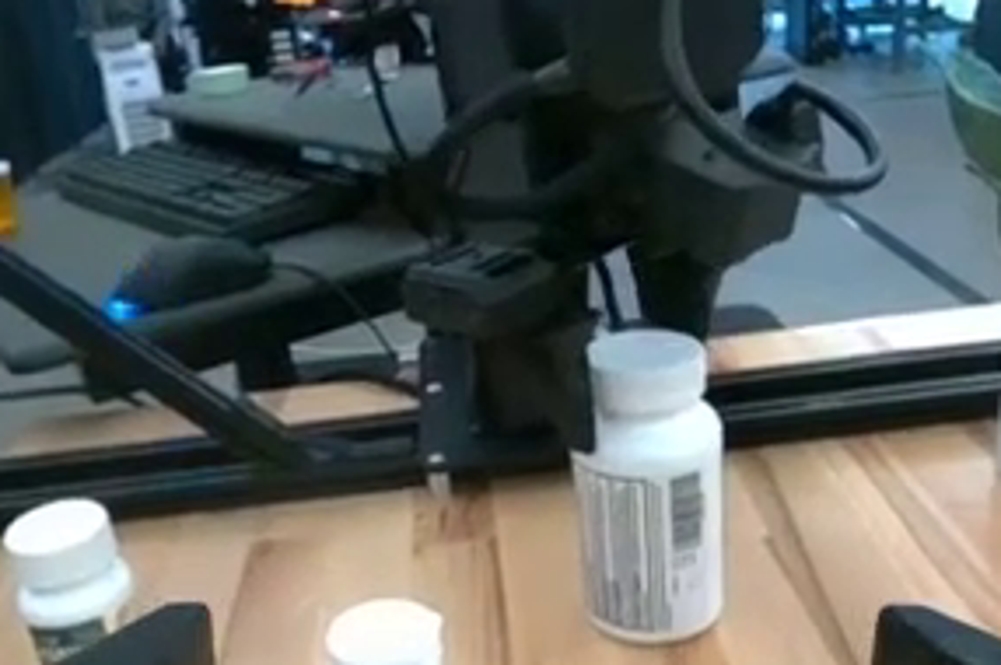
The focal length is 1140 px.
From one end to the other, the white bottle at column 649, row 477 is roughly 13.7 centimetres.
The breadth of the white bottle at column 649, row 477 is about 5.9 centimetres.
